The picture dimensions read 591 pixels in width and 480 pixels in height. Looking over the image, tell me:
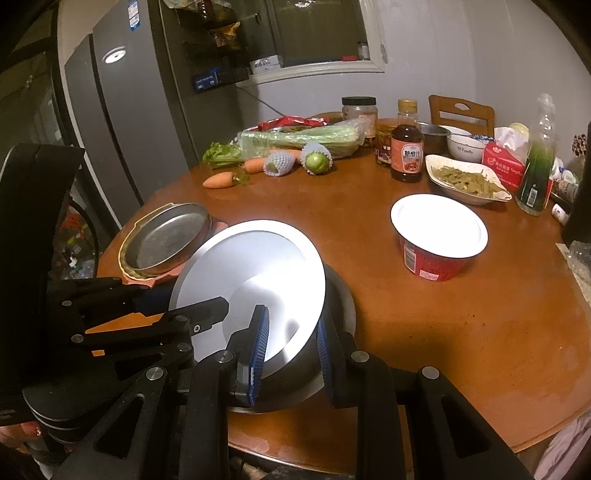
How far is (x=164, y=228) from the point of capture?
32.8 cm

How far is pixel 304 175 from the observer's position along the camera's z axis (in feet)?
1.501

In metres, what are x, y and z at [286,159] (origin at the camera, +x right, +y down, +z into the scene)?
(-0.018, -0.164, 0.453)

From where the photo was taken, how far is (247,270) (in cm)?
17.8

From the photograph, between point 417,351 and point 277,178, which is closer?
point 417,351

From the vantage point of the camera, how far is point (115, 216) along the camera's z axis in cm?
133.3

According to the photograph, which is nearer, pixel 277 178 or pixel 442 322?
pixel 442 322

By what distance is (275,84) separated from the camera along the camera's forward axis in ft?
3.976

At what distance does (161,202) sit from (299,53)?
126.6 centimetres

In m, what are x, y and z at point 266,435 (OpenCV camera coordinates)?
(-0.021, 0.144, 0.124)

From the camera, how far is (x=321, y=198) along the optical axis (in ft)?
1.228

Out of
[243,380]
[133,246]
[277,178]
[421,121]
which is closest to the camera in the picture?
[243,380]

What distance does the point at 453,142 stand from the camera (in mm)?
413

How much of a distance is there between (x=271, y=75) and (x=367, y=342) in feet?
4.955

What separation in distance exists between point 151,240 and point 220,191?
0.653 ft

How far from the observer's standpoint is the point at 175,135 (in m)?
0.843

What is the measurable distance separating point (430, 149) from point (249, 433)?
625mm
